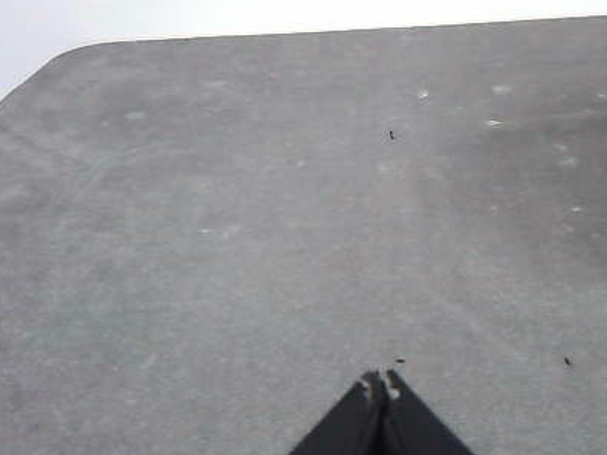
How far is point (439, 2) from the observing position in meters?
0.73

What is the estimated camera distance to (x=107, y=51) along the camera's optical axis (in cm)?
76.1

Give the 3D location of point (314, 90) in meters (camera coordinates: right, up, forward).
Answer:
(0.010, 0.118, 0.607)

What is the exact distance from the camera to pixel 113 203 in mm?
470

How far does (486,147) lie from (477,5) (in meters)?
0.32

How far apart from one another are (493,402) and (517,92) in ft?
1.13

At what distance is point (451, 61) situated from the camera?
0.63m

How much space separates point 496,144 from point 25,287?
0.31m

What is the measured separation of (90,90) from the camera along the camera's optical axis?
66.3cm

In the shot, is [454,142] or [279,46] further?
[279,46]

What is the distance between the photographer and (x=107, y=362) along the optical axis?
337mm

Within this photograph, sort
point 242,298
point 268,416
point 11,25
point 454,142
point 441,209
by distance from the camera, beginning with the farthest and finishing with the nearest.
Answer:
1. point 11,25
2. point 454,142
3. point 441,209
4. point 242,298
5. point 268,416

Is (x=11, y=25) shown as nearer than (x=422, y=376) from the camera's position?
No

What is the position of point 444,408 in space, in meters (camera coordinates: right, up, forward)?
(0.059, -0.076, 0.284)

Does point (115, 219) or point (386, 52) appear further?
point (386, 52)

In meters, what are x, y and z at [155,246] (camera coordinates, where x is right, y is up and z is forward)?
(-0.086, -0.011, 0.419)

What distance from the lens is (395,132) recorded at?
0.52 meters

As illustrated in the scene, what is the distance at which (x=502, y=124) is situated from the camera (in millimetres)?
509

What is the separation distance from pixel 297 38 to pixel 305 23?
31mm

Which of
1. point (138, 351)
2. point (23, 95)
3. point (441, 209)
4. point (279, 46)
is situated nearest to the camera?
point (138, 351)

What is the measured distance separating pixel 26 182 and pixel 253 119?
16.9cm

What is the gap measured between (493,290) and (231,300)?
0.443ft

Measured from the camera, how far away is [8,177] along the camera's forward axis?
1.705ft
